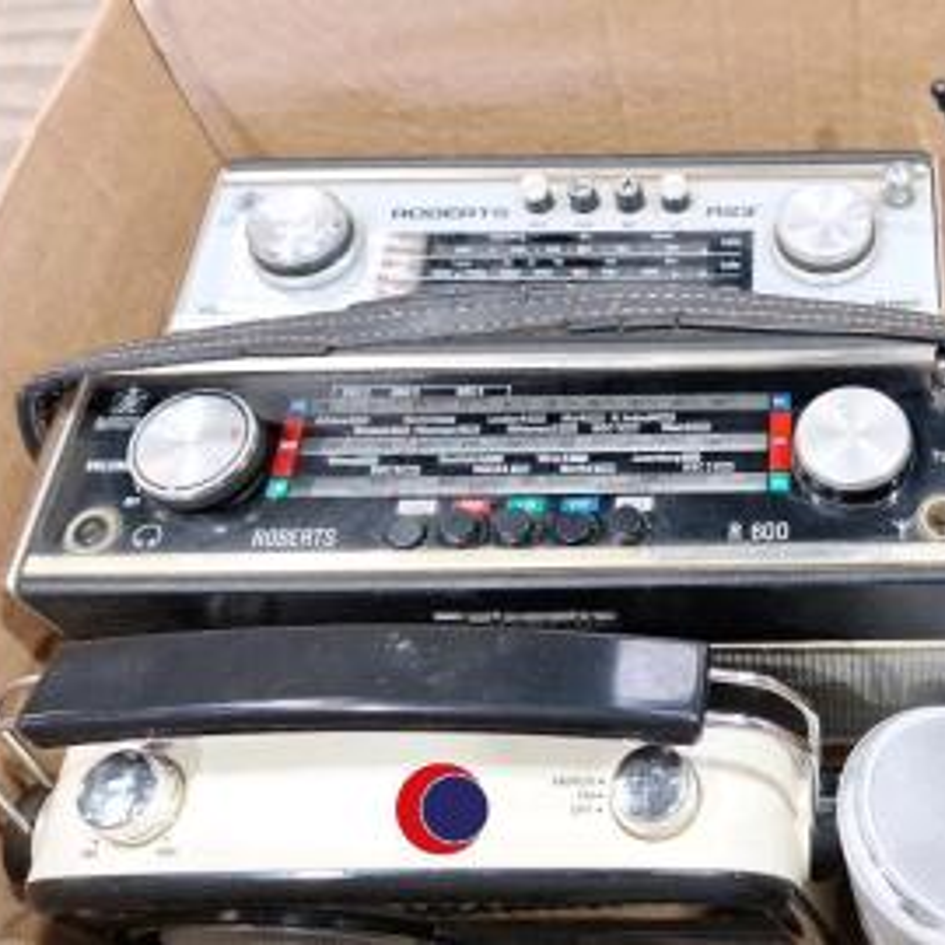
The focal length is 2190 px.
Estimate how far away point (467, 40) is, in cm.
75.0
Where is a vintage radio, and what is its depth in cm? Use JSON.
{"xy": [565, 505], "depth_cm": 65.5}
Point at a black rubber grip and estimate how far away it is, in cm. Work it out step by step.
Location: (369, 687)
Endpoints: (33, 694), (705, 680)
Apparent size = sqrt((705 - 33)^2 + (694 - 680)^2) = 672 px
Real size ≈ 18.5 cm
Depth = focal length * real size / apparent size = 2190 * 18.5 / 672 = 60.3 cm
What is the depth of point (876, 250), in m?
0.71
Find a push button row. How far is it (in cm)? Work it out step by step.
Location: (519, 526)
Endpoints: (383, 533), (649, 523)
Apparent size = sqrt((649 - 383)^2 + (533 - 523)^2) = 266 px
Real size ≈ 7.9 cm
Depth = focal length * real size / apparent size = 2190 * 7.9 / 266 = 65.0 cm
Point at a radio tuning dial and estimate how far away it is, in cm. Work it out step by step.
Location: (197, 449)
Endpoints: (131, 474), (260, 428)
Apparent size = sqrt((260 - 131)^2 + (474 - 428)^2) = 137 px
Real size ≈ 4.1 cm
Depth = focal length * real size / apparent size = 2190 * 4.1 / 137 = 65.5 cm
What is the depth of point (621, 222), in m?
0.72
